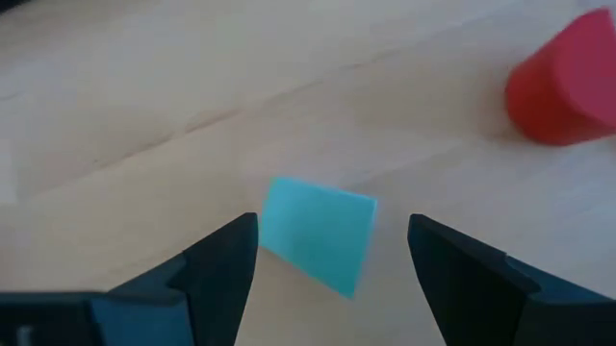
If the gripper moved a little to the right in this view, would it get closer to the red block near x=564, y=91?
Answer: Yes
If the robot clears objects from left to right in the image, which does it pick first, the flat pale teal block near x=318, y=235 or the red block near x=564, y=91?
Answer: The flat pale teal block
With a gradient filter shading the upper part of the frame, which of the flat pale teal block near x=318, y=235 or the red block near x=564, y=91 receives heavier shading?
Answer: The red block
